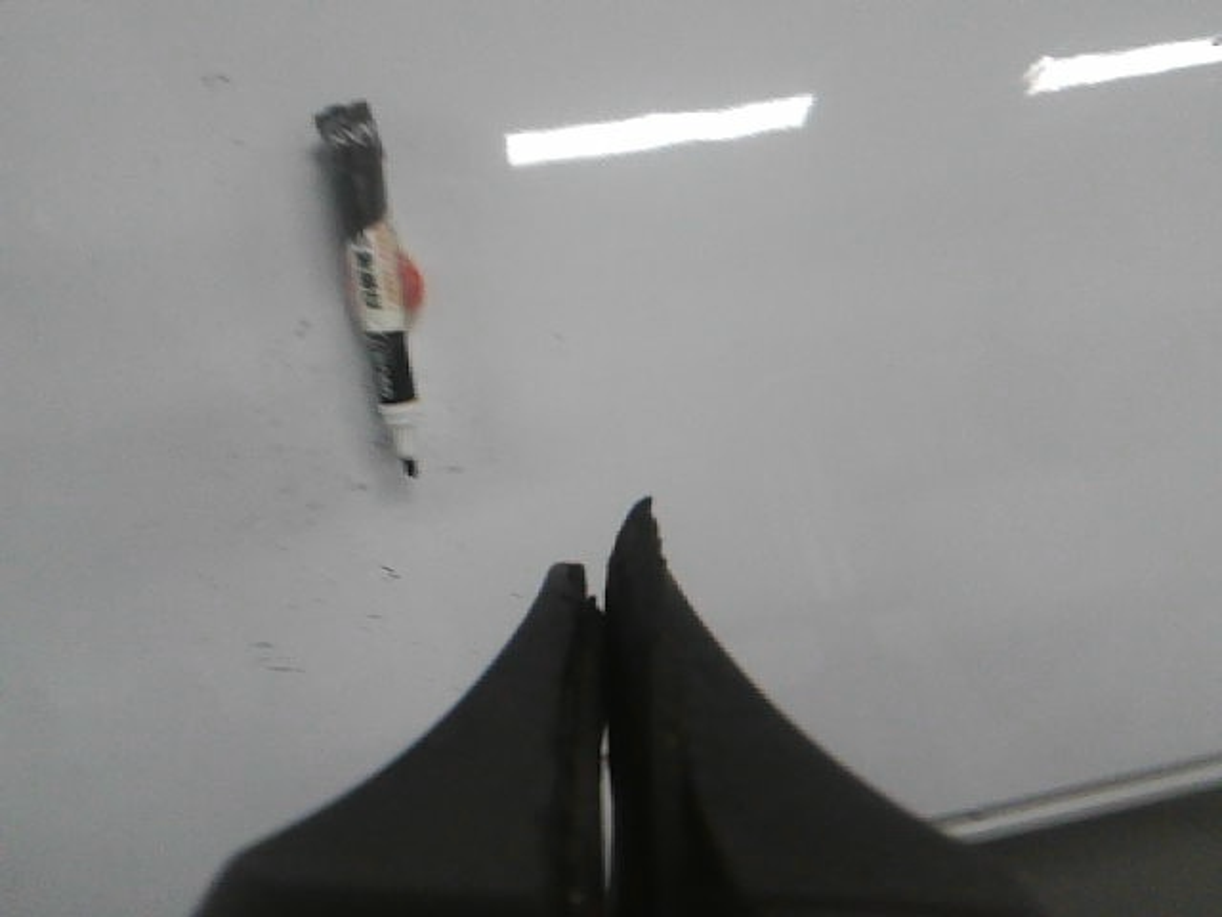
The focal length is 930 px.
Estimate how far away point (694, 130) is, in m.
0.375
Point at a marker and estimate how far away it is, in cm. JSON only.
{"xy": [384, 277], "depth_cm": 34.7}
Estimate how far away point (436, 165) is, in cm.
36.3
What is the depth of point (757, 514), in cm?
41.8
